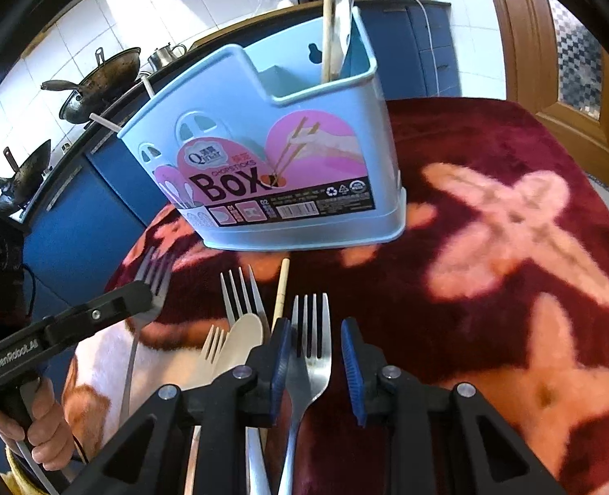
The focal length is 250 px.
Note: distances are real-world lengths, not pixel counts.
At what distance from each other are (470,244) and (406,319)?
65 mm

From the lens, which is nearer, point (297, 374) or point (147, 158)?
point (297, 374)

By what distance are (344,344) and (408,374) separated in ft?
0.114

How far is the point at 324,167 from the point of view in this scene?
0.128 metres

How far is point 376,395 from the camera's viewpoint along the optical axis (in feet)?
0.226

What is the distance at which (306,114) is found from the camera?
10.6cm

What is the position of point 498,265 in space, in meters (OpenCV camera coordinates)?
(0.110, 0.008, 0.111)

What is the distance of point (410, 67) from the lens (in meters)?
0.792

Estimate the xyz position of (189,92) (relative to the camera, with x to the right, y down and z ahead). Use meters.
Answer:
(-0.061, -0.082, 0.103)

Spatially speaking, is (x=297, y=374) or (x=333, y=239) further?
(x=333, y=239)

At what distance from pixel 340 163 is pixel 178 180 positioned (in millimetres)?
117

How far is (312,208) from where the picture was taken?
153mm

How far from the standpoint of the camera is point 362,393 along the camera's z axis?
2.74 inches

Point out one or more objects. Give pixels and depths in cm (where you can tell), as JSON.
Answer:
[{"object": "cream plastic fork", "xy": [213, 346], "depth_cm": 14.1}, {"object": "cream spoon", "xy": [244, 338], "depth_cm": 12.6}, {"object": "chopstick", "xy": [282, 289], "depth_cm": 15.3}, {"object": "light blue utensil box", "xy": [273, 162], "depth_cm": 13.1}, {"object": "metal fork", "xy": [156, 271]}, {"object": "maroon flowered cloth", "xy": [497, 305], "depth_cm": 9.7}]

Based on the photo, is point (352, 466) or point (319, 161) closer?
point (352, 466)

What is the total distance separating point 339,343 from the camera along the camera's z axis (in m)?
0.120

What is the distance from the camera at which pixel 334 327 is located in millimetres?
127

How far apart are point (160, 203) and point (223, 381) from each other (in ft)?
2.128
